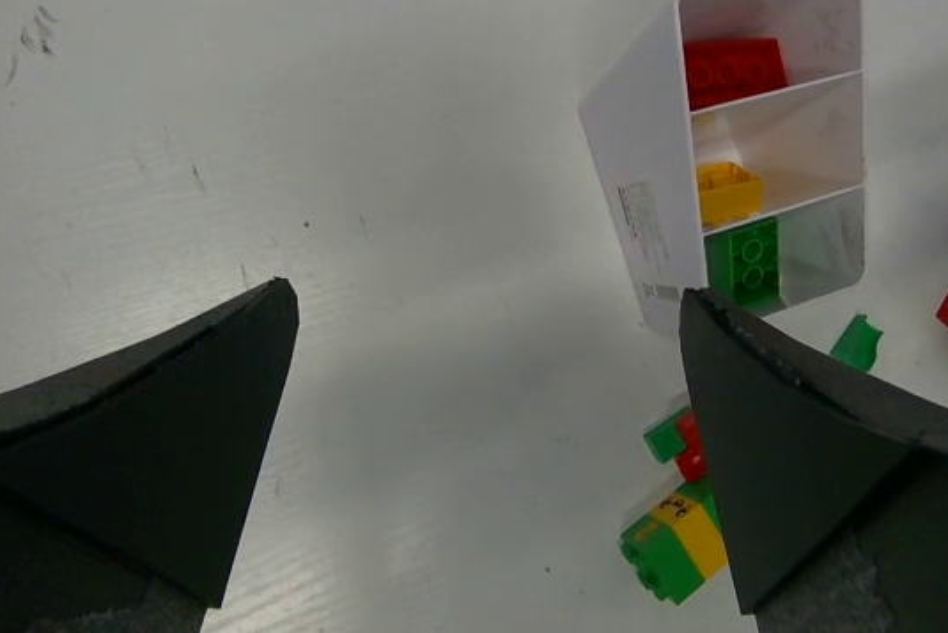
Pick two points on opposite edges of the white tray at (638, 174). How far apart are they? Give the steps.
Real span ≈ 13.7 cm
Edges: (596, 171), (863, 128)
Span in the image = √((863 - 596)² + (171 - 128)²) = 270 px
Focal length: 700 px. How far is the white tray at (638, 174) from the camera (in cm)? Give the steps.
Depth = focal length · real span / span in the image = 700 · 13.7 / 270 = 35.5 cm
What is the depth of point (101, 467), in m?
0.080
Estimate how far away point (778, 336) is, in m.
0.113
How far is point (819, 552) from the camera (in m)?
0.084
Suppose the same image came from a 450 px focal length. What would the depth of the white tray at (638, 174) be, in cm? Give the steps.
Depth = focal length · real span / span in the image = 450 · 13.7 / 270 = 22.8 cm
